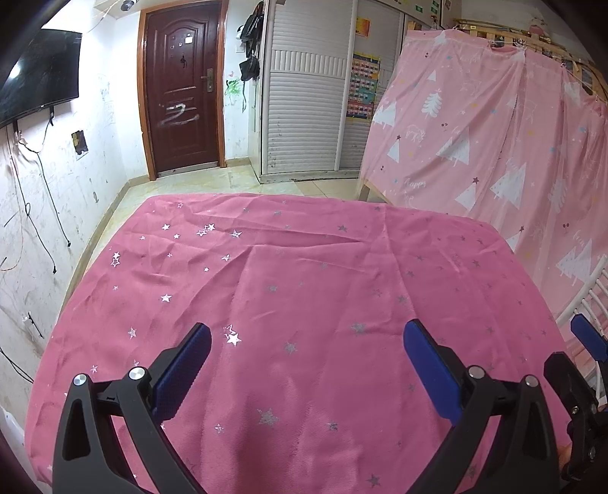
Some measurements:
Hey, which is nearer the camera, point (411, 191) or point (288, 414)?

point (288, 414)

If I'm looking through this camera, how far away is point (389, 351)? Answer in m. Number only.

0.15

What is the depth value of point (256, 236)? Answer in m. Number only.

0.24

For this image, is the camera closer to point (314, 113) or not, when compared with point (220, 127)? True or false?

true

